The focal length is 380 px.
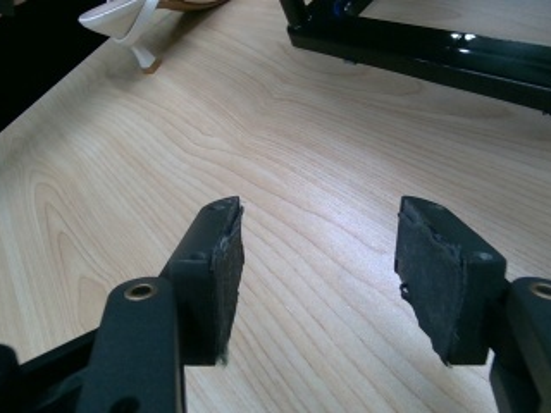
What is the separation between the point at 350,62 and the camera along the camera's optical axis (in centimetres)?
25.1

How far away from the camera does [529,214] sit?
14.9 centimetres

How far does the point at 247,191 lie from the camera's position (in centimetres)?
22.6

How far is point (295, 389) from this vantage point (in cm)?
15.2

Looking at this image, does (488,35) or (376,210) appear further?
(488,35)

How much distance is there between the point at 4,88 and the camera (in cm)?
49.8

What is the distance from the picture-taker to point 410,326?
0.15 meters

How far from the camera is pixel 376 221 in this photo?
17.8 centimetres

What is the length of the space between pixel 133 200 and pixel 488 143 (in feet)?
0.74

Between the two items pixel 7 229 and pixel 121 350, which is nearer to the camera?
pixel 121 350

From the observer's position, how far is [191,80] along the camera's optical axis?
331 mm

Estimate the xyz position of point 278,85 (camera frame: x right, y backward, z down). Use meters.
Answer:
(0.002, -0.273, -0.089)

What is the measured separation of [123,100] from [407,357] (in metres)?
0.34

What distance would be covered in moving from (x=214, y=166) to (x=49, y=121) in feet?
0.90

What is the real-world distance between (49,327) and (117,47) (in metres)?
0.35

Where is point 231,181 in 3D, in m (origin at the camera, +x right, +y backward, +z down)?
(-0.027, -0.237, -0.016)

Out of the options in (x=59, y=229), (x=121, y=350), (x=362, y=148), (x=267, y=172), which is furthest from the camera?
(x=59, y=229)
